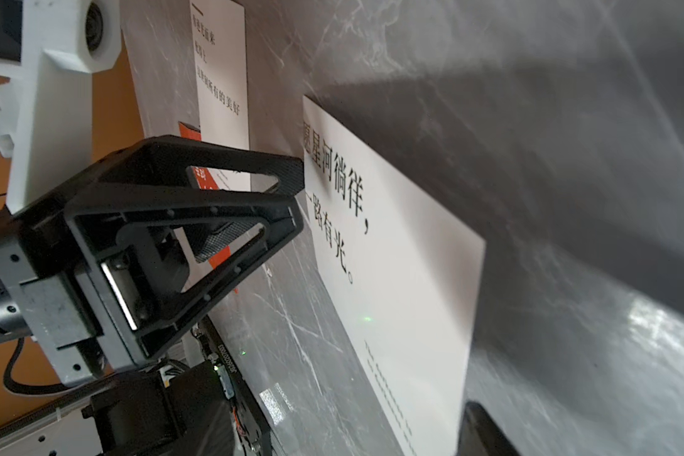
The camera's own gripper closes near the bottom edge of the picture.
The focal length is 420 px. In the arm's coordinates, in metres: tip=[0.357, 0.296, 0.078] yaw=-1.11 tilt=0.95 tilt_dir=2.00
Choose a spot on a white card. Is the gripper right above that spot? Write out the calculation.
White card: at (219, 16)
Spot straight below the gripper: (519, 308)
Error right in the picture ≈ -0.216 m
Error up in the picture ≈ 0.064 m
Picture right, in the arm's axes = (cos(yaw), sin(yaw)) = (cos(-1.11), sin(-1.11)) = (0.445, -0.896)
Picture up, in the arm's axes = (-sin(yaw), cos(yaw)) = (0.896, 0.445)
Move = error right × picture right + error up × picture up = -0.216 × (0.445, -0.896) + 0.064 × (0.896, 0.445) = (-0.039, 0.222) m
New position = tip + move = (0.357, 0.296) + (-0.039, 0.222) = (0.318, 0.518) m
Length of the move = √((-0.039)² + 0.222²) = 0.225 m
Lined up (within 0.02 m)? 0.225 ≥ 0.02, so no
